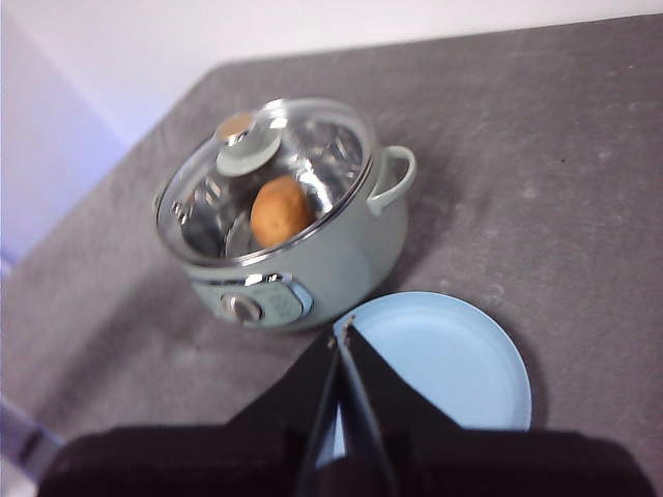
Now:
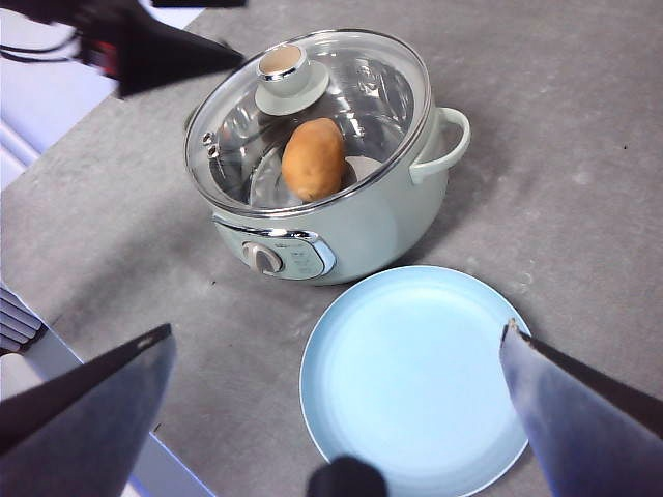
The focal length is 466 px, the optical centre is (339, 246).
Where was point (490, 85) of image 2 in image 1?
[433, 130]
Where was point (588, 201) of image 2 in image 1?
[540, 212]
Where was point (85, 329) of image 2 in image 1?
[72, 420]
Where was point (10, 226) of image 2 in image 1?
out of view
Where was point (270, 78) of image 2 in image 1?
[228, 143]
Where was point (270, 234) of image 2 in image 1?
[246, 282]
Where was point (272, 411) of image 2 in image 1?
hidden
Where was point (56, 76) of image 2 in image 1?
[30, 192]
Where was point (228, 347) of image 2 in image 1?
[219, 410]
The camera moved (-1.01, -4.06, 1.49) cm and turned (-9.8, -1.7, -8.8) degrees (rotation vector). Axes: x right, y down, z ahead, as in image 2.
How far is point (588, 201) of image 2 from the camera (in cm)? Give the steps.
In image 1: (540, 212)
Lens distortion: small
Without the rotation = (540, 212) rotated by (9.8, 1.7, 8.8) degrees = (570, 163)
Shift in y = 163 − 201 = -38 px
Pixels from centre = 163 − 246 = -83 px
Depth = (focal length × move down − pixels from centre × move ahead) ÷ shift = (466 × (-4.06) − (-83) × 1.49) ÷ (-38) = (-1891.96 − (-123.67)) ÷ (-38) = -1768.29 ÷ (-38) = 46.5 cm
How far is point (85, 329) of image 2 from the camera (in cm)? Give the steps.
In image 1: (72, 420)
Lens distortion: small
Without the rotation = (72, 420) rotated by (9.8, 1.7, 8.8) degrees = (84, 293)
Shift in y = 293 − 329 = -36 px
Pixels from centre = 293 − 246 = 47 px
Depth = (focal length × move down − pixels from centre × move ahead) ÷ shift = (466 × (-4.06) − 47 × 1.49) ÷ (-36) = (-1891.96 − 70.03) ÷ (-36) = -1961.99 ÷ (-36) = 54.5 cm
